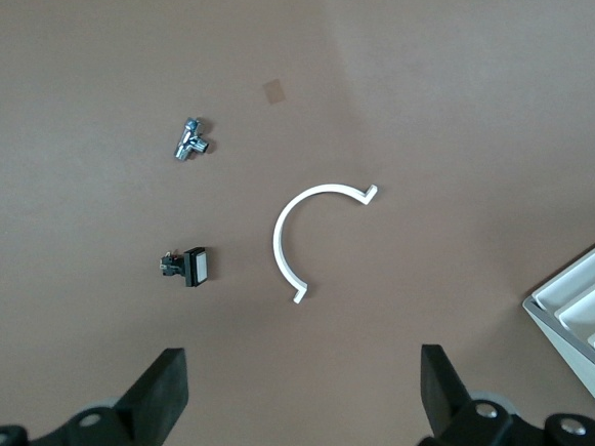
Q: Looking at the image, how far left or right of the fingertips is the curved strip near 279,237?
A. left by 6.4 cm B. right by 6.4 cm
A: A. left by 6.4 cm
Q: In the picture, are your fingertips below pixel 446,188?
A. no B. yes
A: B. yes
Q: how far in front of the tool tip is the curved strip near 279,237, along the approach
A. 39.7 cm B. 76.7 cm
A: A. 39.7 cm
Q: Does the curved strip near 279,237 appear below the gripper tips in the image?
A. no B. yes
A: A. no
